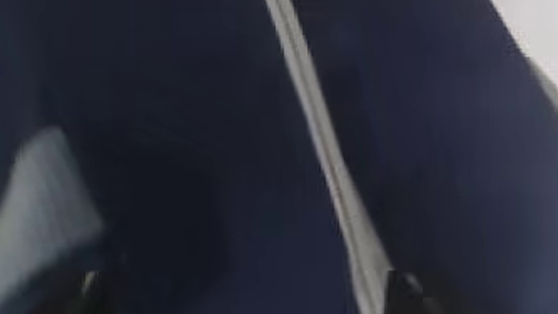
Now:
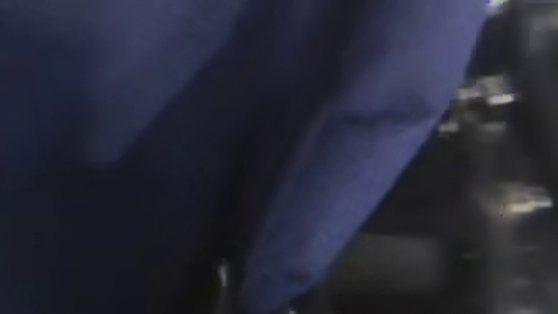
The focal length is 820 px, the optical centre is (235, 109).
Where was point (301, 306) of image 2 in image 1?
on the gripper
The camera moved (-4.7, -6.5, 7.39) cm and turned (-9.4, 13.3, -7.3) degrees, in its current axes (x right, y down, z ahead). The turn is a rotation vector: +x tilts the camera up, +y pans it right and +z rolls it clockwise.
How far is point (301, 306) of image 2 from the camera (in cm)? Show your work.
In image 1: it moves with the camera, so can't triangulate
Depth by eye ≈ 10.1 cm
